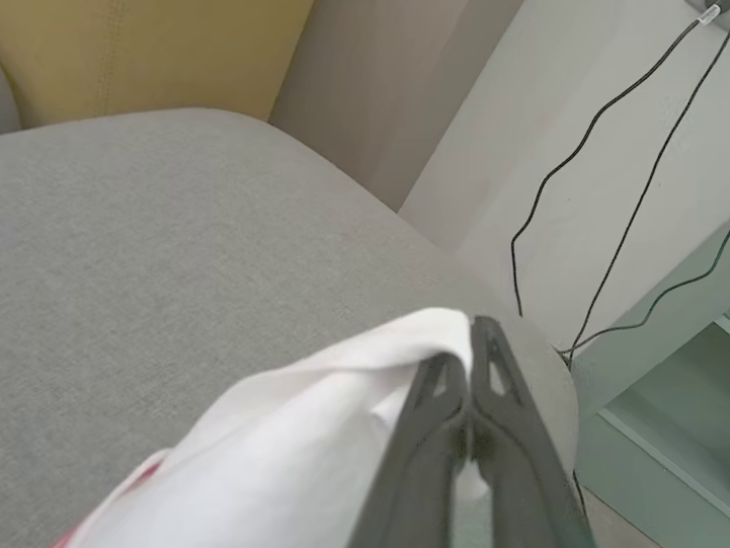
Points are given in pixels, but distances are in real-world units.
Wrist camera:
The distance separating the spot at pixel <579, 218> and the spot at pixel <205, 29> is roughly 0.713 m.
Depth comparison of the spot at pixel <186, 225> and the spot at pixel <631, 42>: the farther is the spot at pixel <631, 42>.
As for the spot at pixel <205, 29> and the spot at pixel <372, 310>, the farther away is the spot at pixel <205, 29>.
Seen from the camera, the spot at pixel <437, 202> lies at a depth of 1.075 m.
